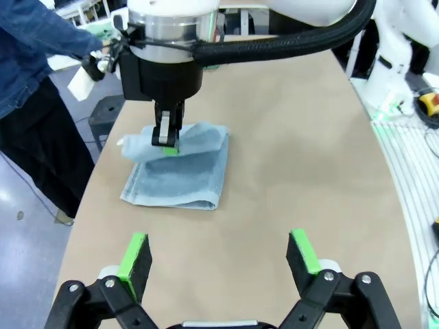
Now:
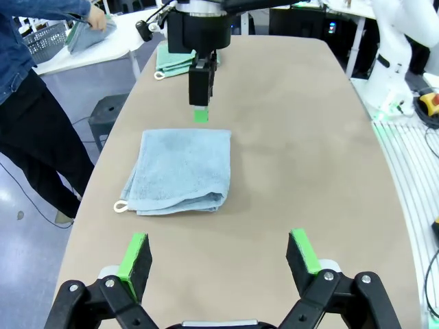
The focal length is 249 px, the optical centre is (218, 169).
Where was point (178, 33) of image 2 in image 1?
moved
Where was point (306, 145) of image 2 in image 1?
[305, 145]
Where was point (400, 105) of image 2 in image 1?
[400, 105]
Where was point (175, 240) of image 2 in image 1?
[174, 240]
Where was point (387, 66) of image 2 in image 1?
[390, 67]
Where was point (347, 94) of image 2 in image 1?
[347, 94]
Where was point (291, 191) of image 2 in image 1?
[290, 191]
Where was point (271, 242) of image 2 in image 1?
[270, 242]
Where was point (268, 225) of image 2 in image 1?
[267, 225]
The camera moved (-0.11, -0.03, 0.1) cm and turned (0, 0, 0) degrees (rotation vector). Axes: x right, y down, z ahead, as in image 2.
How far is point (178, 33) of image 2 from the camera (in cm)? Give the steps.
Same point in image 1: it moved, so can't triangulate
Depth by eye: about 30.7 cm
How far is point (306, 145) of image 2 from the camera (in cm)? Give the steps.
Same point in image 1: (305, 145)
Lens distortion: small
Without the rotation = (305, 145) rotated by (0, 0, 0) degrees = (305, 145)
Parallax in x = 305 - 306 = -1 px, too small to triangulate
Depth by eye: about 46.5 cm
